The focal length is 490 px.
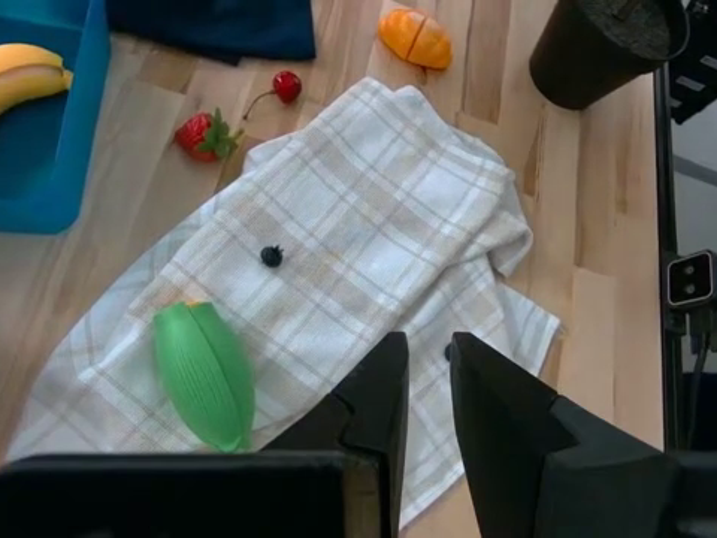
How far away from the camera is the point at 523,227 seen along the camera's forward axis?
0.384m

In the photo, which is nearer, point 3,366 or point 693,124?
point 3,366

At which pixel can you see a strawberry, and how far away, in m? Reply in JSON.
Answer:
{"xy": [199, 135], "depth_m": 0.354}

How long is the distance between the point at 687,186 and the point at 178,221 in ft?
6.079

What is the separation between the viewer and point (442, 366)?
0.357 metres

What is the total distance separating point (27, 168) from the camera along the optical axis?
340mm

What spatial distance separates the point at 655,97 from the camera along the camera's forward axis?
0.515 meters

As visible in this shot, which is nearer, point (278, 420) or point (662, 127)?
point (278, 420)

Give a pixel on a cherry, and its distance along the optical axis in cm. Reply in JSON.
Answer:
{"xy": [286, 85], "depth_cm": 39.4}

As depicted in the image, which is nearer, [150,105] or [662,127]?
[150,105]

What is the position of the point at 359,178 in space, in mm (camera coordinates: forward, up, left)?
(377, 70, -1)

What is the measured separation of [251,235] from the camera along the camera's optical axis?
336mm

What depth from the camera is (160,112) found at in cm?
37.6

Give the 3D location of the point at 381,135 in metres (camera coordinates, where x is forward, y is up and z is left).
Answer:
(0.392, 0.108, -0.019)

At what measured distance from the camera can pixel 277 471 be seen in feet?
0.114

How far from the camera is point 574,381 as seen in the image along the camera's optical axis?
387mm

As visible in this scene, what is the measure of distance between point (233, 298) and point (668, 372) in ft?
1.232

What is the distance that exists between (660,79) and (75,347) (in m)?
0.617

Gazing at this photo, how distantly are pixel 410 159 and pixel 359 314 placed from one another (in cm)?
13.7
